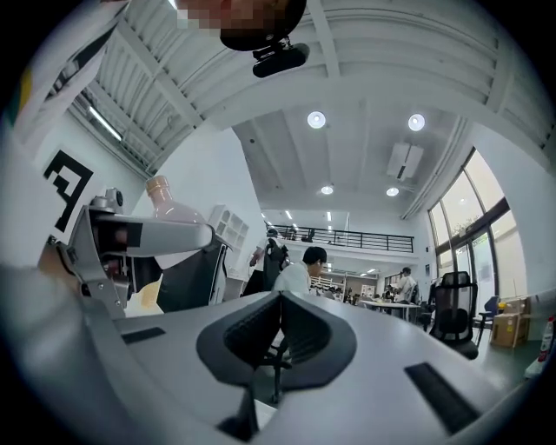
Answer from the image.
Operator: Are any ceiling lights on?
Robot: Yes, several are lit.
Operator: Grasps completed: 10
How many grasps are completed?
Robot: 10 grasps have been completed.
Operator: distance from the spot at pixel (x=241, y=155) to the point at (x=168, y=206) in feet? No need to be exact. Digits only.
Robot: 12
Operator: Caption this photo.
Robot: Fisheye gripper view of a bright workspace
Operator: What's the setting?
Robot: A large, high-ceilinged indoor workspace
